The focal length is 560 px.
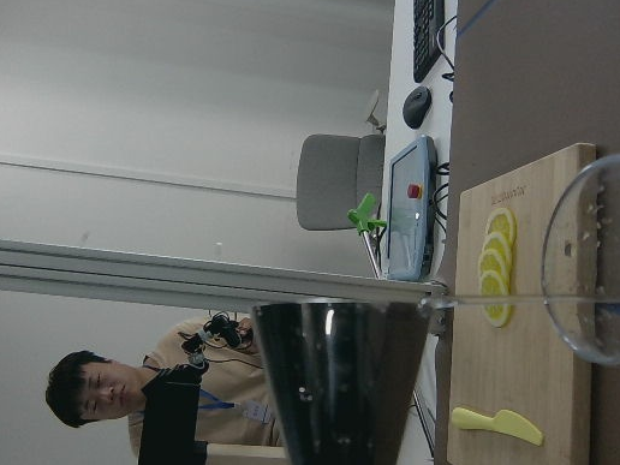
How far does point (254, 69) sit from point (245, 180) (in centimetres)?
58.4

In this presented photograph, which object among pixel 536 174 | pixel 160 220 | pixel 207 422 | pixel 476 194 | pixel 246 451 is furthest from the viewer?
pixel 160 220

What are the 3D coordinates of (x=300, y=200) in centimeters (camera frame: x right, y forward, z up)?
(-3.7, 227.4, 13.2)

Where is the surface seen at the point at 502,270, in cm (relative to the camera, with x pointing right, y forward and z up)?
(19.5, 57.0, -3.9)

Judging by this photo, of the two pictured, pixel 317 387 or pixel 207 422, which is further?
pixel 207 422

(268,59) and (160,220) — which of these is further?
(268,59)

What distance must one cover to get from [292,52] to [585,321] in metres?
2.840

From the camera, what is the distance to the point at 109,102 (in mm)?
2675

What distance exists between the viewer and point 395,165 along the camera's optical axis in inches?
51.72

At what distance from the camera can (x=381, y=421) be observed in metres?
0.127

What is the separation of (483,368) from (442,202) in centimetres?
50.6

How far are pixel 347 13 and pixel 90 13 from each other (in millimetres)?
1265

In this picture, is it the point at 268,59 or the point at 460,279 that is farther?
the point at 268,59

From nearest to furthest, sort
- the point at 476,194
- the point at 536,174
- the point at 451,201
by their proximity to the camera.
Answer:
the point at 536,174, the point at 476,194, the point at 451,201

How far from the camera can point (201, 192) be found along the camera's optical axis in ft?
8.747

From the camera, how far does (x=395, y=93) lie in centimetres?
148.9

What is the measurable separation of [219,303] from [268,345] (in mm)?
587

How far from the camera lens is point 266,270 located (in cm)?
71.8

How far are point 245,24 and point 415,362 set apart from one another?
9.611 ft

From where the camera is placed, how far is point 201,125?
107.31 inches

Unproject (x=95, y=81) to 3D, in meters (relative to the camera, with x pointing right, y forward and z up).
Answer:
(-1.038, 2.682, 0.733)

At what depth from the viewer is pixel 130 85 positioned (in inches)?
106.48

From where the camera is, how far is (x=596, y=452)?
0.444m
